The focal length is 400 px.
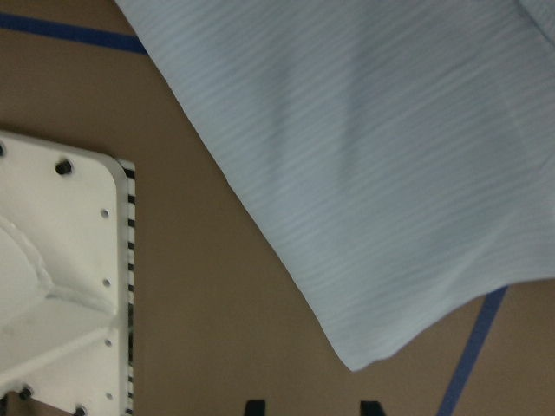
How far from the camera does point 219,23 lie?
0.235m

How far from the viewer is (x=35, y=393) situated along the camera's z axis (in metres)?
0.392

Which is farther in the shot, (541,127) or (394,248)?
(394,248)

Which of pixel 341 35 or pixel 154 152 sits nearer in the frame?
pixel 341 35

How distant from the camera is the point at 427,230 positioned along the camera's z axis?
250 mm

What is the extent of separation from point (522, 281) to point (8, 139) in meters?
0.370

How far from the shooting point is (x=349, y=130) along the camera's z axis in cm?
23.9

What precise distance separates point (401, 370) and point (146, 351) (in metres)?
0.213

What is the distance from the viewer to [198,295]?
1.038 ft

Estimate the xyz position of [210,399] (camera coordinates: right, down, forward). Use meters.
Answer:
(-0.060, 0.170, 0.353)

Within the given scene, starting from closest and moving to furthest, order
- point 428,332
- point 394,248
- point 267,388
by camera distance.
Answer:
point 394,248 → point 428,332 → point 267,388

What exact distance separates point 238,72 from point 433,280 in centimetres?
17.9

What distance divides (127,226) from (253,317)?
0.121 meters

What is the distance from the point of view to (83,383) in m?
0.372

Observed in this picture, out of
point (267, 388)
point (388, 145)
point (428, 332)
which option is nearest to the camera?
point (388, 145)

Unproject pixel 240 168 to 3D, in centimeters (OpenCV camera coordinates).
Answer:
(-2.5, -2.5, 26.5)

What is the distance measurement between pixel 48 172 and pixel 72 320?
0.386 feet

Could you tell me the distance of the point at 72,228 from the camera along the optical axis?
0.311m

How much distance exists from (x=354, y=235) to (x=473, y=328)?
4.15 inches

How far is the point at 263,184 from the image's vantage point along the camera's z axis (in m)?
0.264

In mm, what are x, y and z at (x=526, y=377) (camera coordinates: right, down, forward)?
(171, 118, 275)

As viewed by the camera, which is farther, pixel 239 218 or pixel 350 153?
pixel 239 218

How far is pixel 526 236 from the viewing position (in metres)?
0.240
